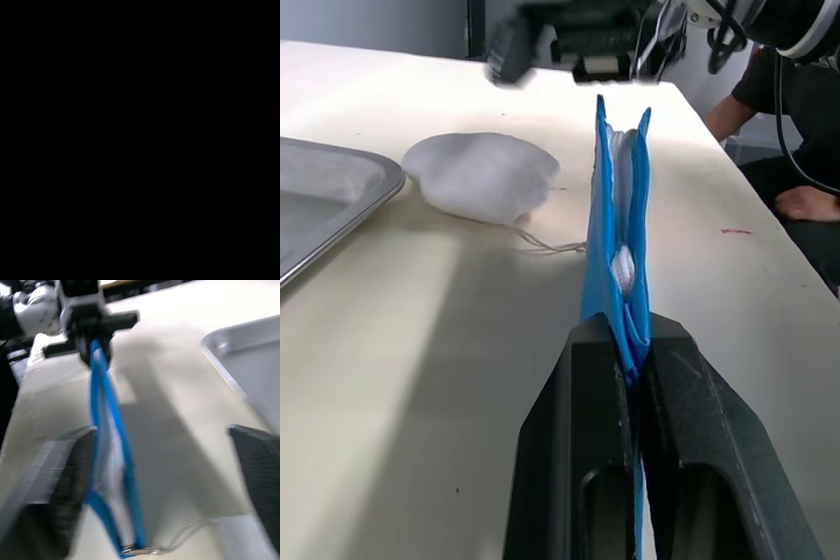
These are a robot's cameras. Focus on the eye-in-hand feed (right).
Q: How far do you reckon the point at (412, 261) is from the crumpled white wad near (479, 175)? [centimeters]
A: around 6.6 centimeters
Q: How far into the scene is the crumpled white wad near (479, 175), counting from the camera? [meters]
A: around 0.269 meters
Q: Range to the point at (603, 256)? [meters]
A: around 0.092 meters
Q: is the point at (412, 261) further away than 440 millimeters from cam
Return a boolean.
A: false
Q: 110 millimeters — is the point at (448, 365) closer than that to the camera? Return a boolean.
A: false
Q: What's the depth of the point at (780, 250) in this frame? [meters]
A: around 0.278 meters
